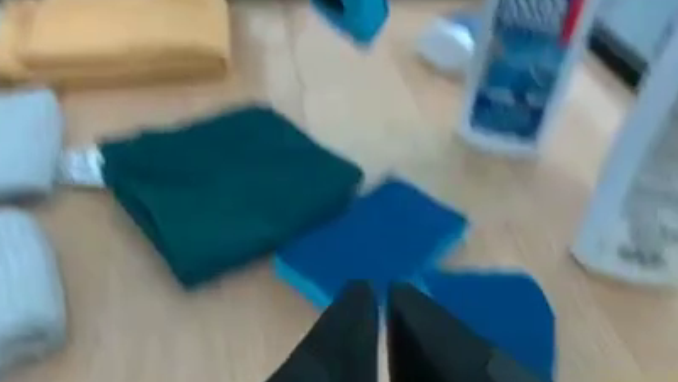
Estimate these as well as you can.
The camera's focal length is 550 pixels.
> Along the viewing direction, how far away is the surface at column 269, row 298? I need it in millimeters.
297 millimeters
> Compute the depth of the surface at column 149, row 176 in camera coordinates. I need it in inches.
12.9 inches
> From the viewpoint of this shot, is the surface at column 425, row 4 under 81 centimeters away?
yep
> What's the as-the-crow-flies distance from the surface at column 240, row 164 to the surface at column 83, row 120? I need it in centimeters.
15.1 centimeters
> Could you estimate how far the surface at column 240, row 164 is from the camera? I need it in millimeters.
347 millimeters
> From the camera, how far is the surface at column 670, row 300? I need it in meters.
0.317 meters
